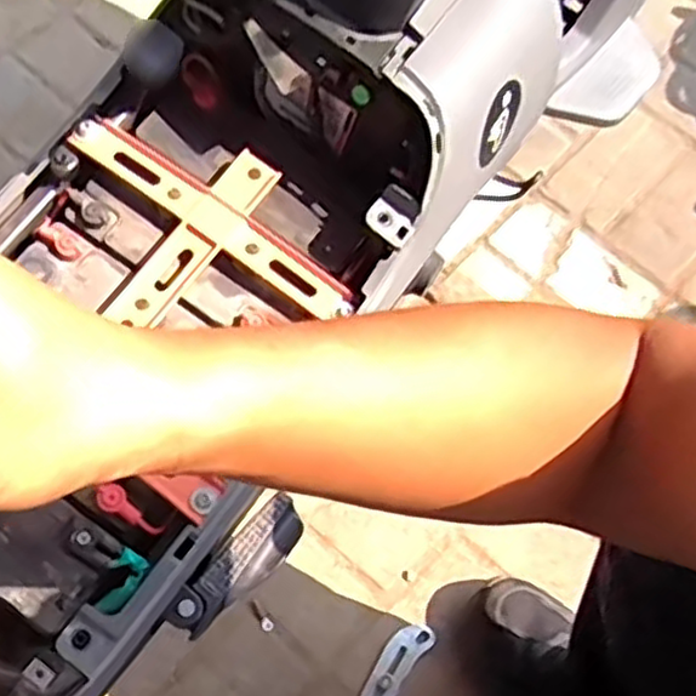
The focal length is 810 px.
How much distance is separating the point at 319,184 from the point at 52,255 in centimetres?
19.0

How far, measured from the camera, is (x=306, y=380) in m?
0.255

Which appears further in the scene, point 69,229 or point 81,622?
point 69,229

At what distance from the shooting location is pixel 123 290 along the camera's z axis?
546 mm

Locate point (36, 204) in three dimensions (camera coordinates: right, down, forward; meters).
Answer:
(-0.217, -0.098, 0.565)

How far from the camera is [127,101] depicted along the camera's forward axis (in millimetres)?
601

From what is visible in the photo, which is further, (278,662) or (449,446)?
(278,662)

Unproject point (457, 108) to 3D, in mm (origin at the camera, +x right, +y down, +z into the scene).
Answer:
(77, -176, 700)

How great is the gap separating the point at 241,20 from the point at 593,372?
36.6cm

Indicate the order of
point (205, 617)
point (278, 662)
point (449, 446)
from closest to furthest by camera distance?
1. point (449, 446)
2. point (205, 617)
3. point (278, 662)

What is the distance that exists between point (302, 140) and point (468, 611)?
432 millimetres

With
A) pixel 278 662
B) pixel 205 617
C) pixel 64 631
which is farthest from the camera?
pixel 278 662

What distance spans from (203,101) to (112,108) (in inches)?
2.57

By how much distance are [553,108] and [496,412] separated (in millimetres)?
548

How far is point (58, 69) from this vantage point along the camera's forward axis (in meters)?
1.046

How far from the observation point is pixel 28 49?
105.8cm

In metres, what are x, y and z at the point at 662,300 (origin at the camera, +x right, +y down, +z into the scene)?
(0.332, -0.040, 0.985)

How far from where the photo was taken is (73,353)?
7.84 inches

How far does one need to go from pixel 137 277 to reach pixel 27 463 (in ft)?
1.231

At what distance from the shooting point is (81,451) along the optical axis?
0.201 metres

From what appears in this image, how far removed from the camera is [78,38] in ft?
3.532

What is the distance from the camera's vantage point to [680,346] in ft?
1.095
